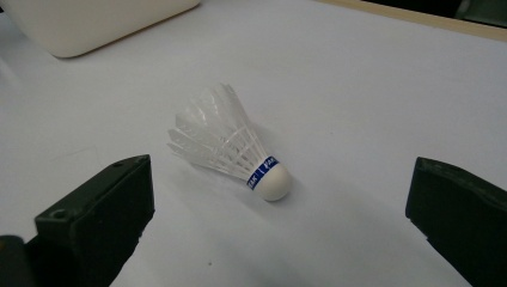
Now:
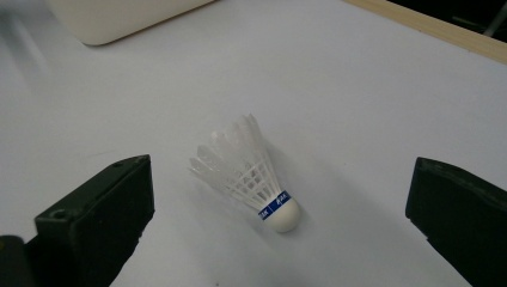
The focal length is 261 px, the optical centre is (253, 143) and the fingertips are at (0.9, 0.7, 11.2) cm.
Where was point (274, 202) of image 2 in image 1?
[262, 166]
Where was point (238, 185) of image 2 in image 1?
[222, 153]
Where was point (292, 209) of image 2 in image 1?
[281, 175]
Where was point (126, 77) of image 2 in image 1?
[100, 82]
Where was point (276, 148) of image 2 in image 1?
[261, 126]
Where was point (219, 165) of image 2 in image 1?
[199, 133]
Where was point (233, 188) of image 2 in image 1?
[217, 157]
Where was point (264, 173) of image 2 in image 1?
[249, 139]
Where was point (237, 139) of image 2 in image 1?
[215, 104]
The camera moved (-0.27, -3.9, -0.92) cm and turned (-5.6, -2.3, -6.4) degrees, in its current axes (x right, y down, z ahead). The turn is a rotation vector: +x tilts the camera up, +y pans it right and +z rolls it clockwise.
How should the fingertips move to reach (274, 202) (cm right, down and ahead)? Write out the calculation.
In image 1: (262, 166)
Lens distortion: small
With the camera's turn undone = (262, 166) rotated by (5.6, 2.3, 6.4) degrees = (271, 142)
Shift in y = 142 - 202 = -60 px
Pixels from centre = 142 - 143 = -1 px
Depth = (focal length * move down - pixels from centre * move ahead) / shift = (261 * (-3.9) - (-1) * (-0.92)) / (-60) = (-1017.9 - 0.92) / (-60) = -1018.82 / (-60) = 17.0 cm
Right of the camera = (x - centre x) * depth / focal length = (274 - 253) * 17.0 / 261 = 1.4 cm
Down from the camera = (y - centre y) * depth / focal length = (202 - 143) * 17.0 / 261 = 3.8 cm
Offset = (right, down, depth) - fingertips = (1.4, 3.8, 17.0) - (0.9, 0.7, 11.2) = (0.5, 3.1, 5.8) cm
Between the fingers? no
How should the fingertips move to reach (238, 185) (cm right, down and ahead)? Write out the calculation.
In image 1: (222, 153)
Lens distortion: small
With the camera's turn undone = (222, 153) rotated by (5.6, 2.3, 6.4) degrees = (233, 125)
Shift in y = 125 - 185 = -60 px
Pixels from centre = 125 - 143 = -18 px
Depth = (focal length * move down - pixels from centre * move ahead) / shift = (261 * (-3.9) - (-18) * (-0.92)) / (-60) = (-1017.9 - 16.56) / (-60) = -1034.46 / (-60) = 17.2 cm
Right of the camera = (x - centre x) * depth / focal length = (238 - 253) * 17.2 / 261 = -1.0 cm
Down from the camera = (y - centre y) * depth / focal length = (185 - 143) * 17.2 / 261 = 2.8 cm
Offset = (right, down, depth) - fingertips = (-1.0, 2.8, 17.2) - (0.9, 0.7, 11.2) = (-1.9, 2.1, 6.0) cm
Between the fingers? no
